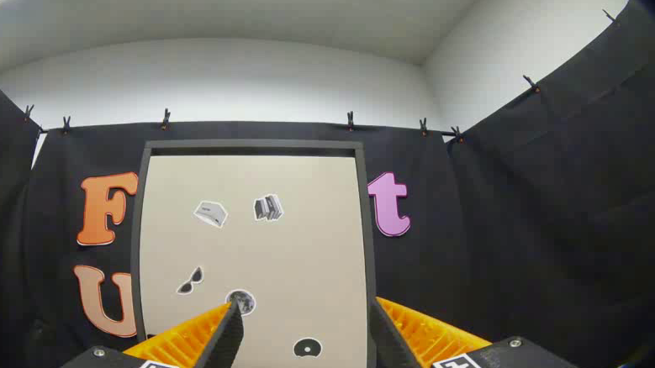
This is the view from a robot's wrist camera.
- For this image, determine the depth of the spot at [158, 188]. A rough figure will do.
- 40 centimeters
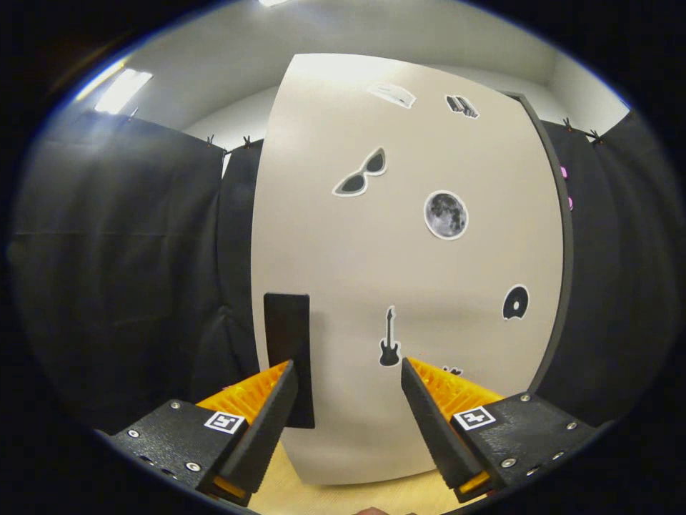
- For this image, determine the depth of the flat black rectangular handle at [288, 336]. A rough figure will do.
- 15 centimeters
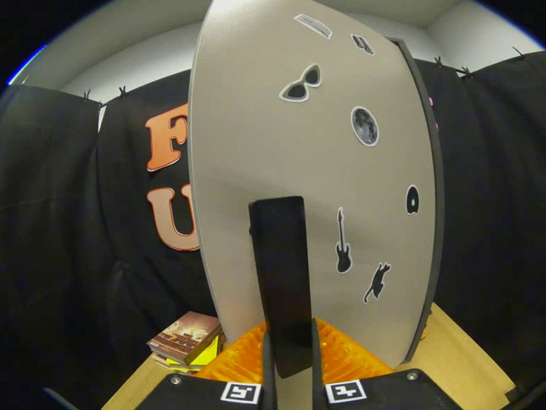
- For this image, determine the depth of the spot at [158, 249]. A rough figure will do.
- 74 centimeters
